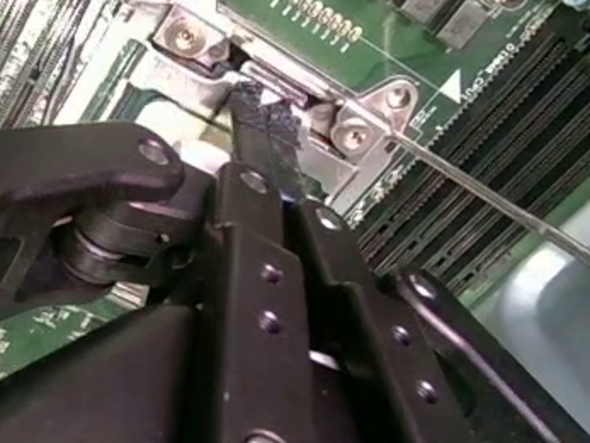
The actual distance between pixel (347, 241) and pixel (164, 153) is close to 3.7 centimeters.
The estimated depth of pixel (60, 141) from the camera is 9.9 centimeters.
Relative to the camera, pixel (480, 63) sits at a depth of 16.1 centimeters.
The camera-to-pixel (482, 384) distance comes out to 11.1 centimeters.
